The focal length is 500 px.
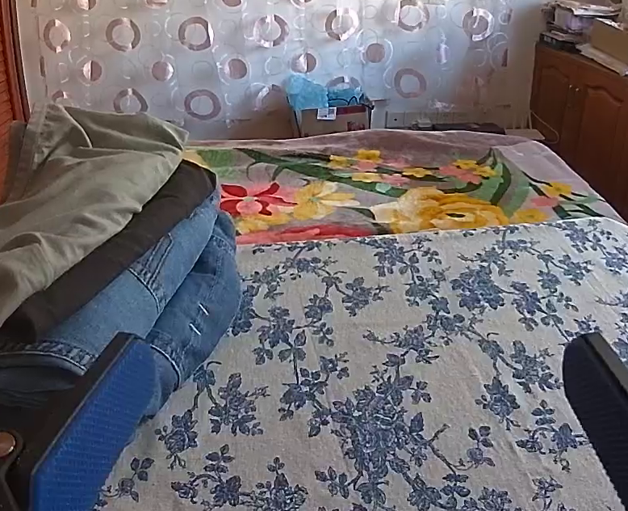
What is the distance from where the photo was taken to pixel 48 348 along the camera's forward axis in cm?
23.7

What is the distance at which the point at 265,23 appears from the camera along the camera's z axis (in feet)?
6.363

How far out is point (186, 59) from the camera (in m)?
1.976

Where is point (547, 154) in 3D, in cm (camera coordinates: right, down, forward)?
(74.6, -31.2, 145.3)

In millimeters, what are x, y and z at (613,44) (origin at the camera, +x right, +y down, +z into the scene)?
(1184, -817, 1597)

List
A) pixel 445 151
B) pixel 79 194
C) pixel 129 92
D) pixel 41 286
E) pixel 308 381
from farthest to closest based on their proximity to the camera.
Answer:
1. pixel 129 92
2. pixel 445 151
3. pixel 308 381
4. pixel 79 194
5. pixel 41 286

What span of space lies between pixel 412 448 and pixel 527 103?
2.295 meters

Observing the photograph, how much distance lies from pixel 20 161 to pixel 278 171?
103.1 centimetres

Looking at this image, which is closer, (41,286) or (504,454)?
(41,286)

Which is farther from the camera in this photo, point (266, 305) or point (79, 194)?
point (266, 305)

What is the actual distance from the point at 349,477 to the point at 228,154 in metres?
1.229

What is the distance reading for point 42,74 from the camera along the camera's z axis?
192.0 cm

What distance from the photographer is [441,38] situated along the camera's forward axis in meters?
2.013

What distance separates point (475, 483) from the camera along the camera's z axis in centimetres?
28.6

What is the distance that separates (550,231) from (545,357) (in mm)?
216

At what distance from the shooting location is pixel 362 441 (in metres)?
0.321

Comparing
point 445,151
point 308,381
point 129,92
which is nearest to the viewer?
point 308,381

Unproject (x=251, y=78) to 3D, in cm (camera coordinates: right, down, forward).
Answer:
(-28.0, -75.7, 205.3)

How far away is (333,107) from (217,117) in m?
0.530

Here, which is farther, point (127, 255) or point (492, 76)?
point (492, 76)

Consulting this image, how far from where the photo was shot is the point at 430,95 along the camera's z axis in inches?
84.33

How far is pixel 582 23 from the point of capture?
177.9 cm

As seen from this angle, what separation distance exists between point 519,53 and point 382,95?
0.705m
